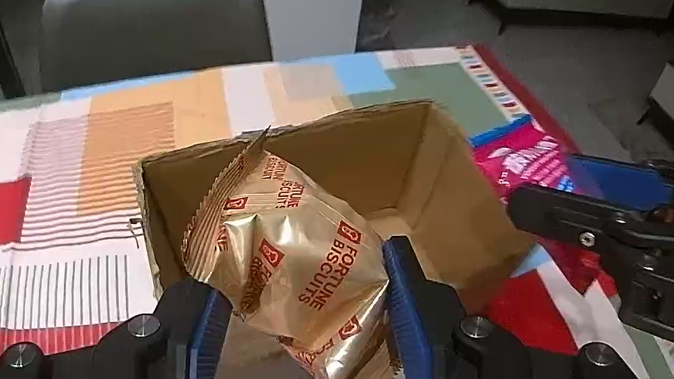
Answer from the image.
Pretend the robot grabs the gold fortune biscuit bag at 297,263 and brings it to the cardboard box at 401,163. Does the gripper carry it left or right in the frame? right
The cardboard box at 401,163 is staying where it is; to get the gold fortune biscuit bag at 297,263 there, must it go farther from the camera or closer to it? farther
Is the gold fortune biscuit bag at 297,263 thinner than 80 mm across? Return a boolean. True
